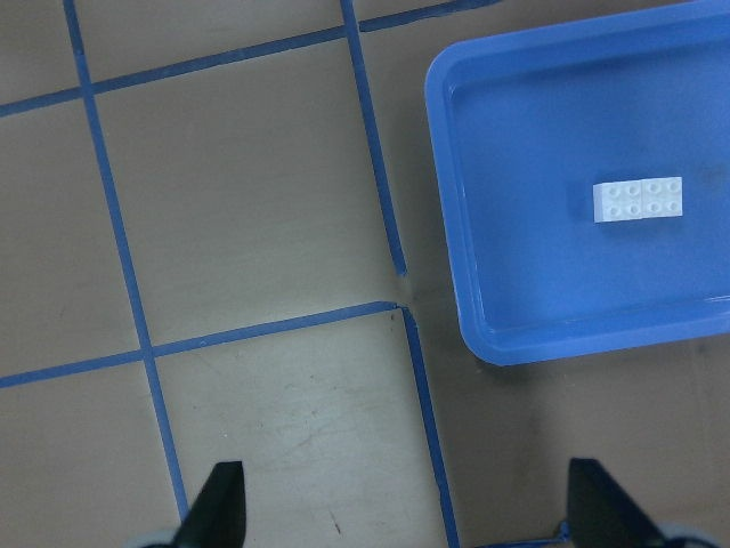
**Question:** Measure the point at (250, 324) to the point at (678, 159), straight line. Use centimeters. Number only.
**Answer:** 39.9

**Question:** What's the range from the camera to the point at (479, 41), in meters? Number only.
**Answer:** 0.419

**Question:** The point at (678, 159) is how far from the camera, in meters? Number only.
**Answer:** 0.449

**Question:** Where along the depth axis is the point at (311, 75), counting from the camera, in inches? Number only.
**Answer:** 18.0

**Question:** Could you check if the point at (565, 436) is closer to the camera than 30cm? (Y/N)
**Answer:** N

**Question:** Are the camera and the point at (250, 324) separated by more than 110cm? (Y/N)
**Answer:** N

